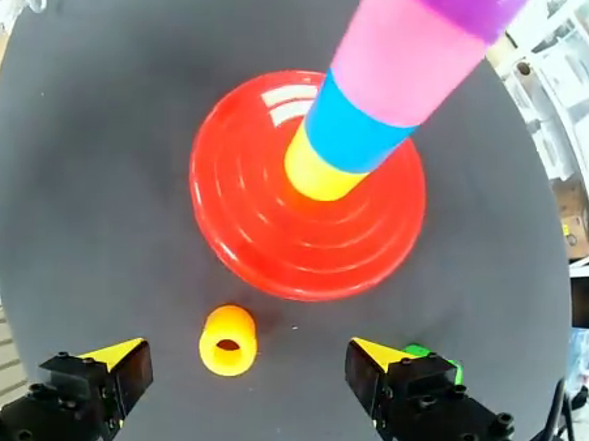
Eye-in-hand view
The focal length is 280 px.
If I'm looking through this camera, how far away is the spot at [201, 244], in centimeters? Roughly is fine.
Estimated at 17 centimeters.
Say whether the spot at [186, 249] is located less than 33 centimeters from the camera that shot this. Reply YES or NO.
YES
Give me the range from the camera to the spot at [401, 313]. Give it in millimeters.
Roughly 191 millimeters from the viewpoint.
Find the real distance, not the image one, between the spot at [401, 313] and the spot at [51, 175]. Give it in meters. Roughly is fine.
Roughly 0.30 meters in a straight line.
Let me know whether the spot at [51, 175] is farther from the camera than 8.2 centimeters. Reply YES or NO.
YES
